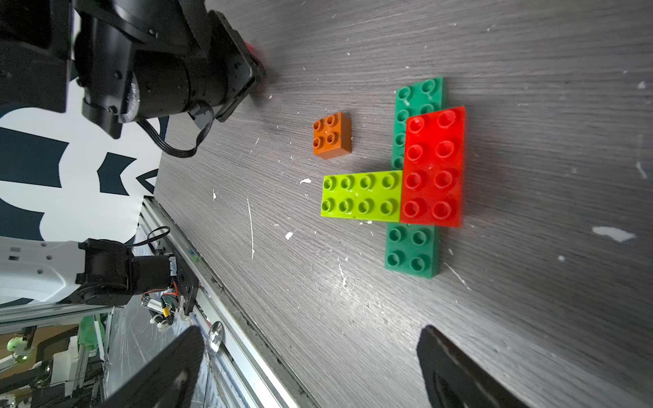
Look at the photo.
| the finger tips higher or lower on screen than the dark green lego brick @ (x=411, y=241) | lower |
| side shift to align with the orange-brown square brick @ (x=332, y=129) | 1.4 cm right |
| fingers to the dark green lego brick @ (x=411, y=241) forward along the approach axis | 6.8 cm |
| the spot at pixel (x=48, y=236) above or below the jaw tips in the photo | above |
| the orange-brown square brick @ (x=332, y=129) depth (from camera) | 21.4 cm |
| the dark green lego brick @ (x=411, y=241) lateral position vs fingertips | 6.5 cm right |
